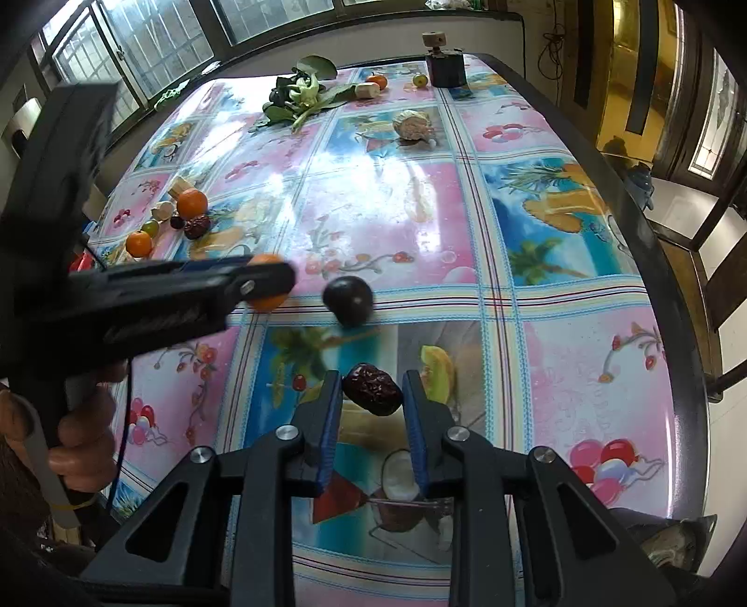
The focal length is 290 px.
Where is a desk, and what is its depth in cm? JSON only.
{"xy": [536, 243], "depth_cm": 15.7}
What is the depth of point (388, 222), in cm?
19.4
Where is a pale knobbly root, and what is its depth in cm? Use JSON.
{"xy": [411, 124], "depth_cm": 22.9}
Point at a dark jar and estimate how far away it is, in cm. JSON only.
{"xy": [445, 67], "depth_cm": 29.1}
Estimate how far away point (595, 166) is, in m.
0.175
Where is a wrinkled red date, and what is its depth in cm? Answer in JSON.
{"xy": [372, 388], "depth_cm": 11.5}
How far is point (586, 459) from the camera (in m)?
0.094
